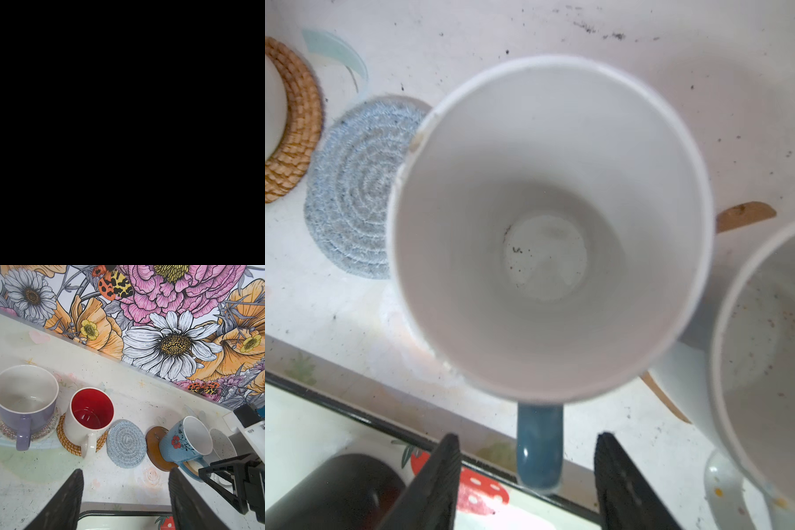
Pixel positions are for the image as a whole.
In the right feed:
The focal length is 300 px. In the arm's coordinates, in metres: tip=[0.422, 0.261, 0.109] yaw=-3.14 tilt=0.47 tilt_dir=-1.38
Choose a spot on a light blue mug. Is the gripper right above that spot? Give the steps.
Light blue mug: pixel (548, 220)
Spot straight below the gripper: (523, 450)
Gap right in the image ≈ 0.007 m
Gap up in the image ≈ 0.083 m
Image right, in the arm's axes = (cos(yaw), sin(yaw)) = (cos(-3.14), sin(-3.14)) = (-1.000, -0.002)
Image up, in the arm's axes = (-sin(yaw), cos(yaw)) = (0.002, -1.000)
Move = gap right × image right + gap up × image up = 0.007 × (-1.000, -0.002) + 0.083 × (0.002, -1.000) = (-0.007, -0.083) m
Target = tip + move = (0.422, 0.261) + (-0.007, -0.083) = (0.415, 0.178) m
Length of the move = √((-0.007)² + (-0.083)²) = 0.083 m
Lined up (within 0.02 m)? 0.083 ≥ 0.02, so no
